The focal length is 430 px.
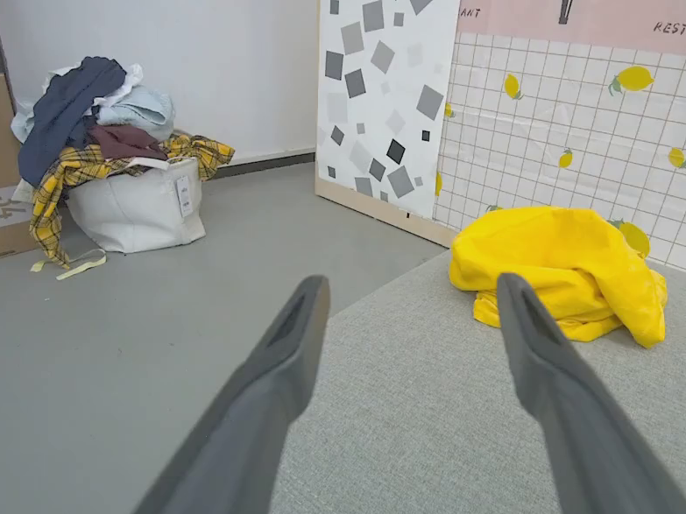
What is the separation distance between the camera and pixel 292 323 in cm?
9.8

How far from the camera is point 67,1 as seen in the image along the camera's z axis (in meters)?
1.31

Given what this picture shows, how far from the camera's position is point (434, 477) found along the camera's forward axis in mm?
254

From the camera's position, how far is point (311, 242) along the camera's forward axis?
1392mm

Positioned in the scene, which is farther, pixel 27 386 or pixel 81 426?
pixel 27 386

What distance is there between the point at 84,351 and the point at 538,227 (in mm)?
921

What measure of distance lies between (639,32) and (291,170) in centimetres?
149.8

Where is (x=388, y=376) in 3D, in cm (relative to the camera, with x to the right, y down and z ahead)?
(3.6, 9.2, 32.8)

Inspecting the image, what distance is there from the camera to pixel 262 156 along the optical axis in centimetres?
197.0

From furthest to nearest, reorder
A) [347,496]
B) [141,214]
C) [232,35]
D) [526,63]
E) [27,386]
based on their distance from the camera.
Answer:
[232,35] > [141,214] > [526,63] > [27,386] > [347,496]

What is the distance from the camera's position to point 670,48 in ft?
2.57

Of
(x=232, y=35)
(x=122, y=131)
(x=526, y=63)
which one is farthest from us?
(x=232, y=35)

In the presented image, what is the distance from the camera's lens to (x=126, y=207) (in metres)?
1.21

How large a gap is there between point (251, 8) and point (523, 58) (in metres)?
1.13

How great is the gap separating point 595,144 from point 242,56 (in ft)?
4.48

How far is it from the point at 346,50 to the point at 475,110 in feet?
1.66

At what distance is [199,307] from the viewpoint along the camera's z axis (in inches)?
42.04

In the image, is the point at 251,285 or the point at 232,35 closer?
the point at 251,285

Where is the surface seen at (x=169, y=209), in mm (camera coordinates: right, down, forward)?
(-476, -132, 1249)

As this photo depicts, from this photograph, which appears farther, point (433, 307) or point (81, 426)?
point (81, 426)

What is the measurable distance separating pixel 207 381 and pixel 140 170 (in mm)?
613

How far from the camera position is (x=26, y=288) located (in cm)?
114.5

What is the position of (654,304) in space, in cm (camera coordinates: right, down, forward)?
(25.9, 4.0, 32.5)
